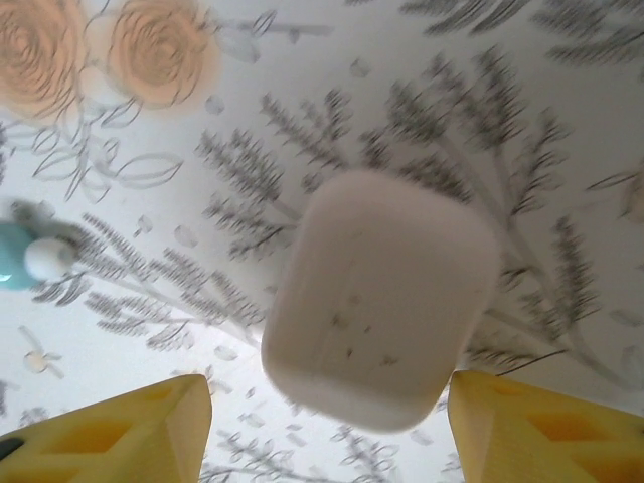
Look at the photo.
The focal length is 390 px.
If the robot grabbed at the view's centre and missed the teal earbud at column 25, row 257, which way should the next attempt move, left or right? Left
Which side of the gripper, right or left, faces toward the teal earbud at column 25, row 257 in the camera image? Left
